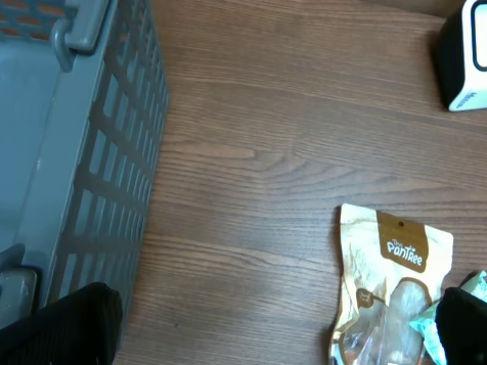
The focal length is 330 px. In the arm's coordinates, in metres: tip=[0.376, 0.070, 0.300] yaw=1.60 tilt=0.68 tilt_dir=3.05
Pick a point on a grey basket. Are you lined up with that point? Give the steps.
Grey basket: at (54, 183)
Where the gripper would land if it went straight down: (247, 270)
Offset right in the image ≈ -0.095 m
Offset up in the image ≈ 0.044 m
Image right, in the arm's axes = (cos(yaw), sin(yaw)) = (cos(1.60), sin(1.60)) = (-0.029, 1.000)
Image up, in the arm's axes = (-sin(yaw), cos(yaw)) = (-1.000, -0.029)
Move = offset right × image right + offset up × image up = -0.095 × (-0.029, 1.000) + 0.044 × (-1.000, -0.029) = (-0.041, -0.096) m
Goal = tip + move = (0.376, 0.070) + (-0.041, -0.096) = (0.335, -0.026) m
Distance to move = √((-0.041)² + (-0.096)²) = 0.104 m
Lined up (within 0.02 m)? 0.104 ≥ 0.02, so no
